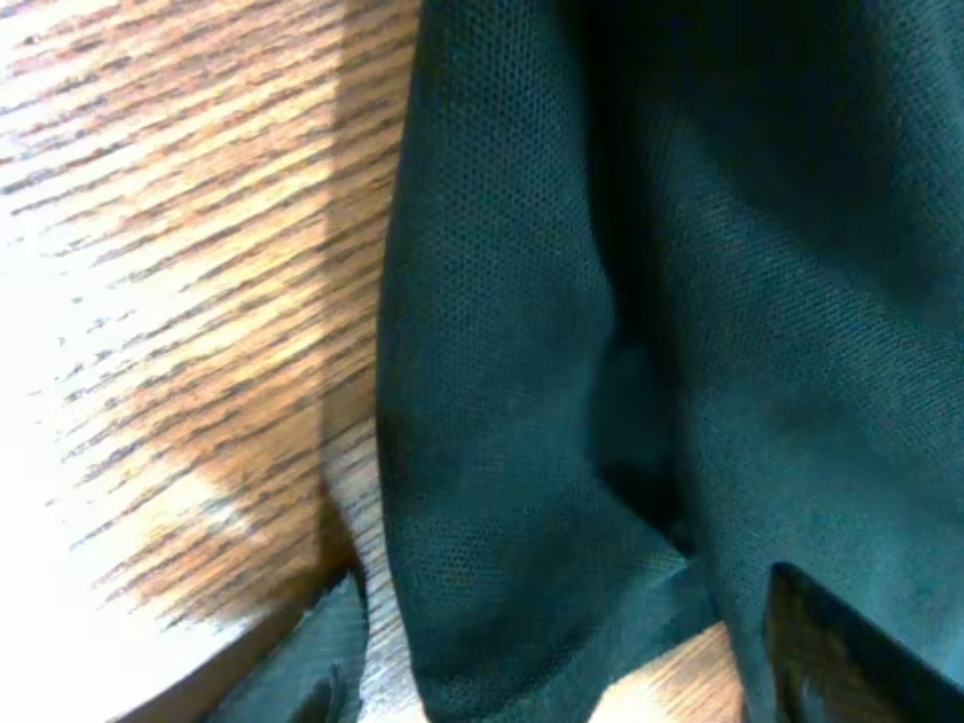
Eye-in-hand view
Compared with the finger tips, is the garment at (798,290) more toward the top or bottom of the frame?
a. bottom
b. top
b
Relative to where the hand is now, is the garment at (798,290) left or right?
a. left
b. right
b
